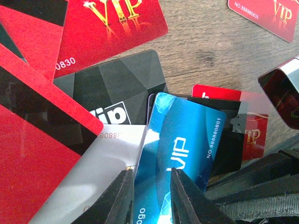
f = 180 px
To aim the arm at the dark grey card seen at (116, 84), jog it 1.7 cm left and 4.7 cm up.
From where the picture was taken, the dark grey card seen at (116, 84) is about 9.0 cm away.
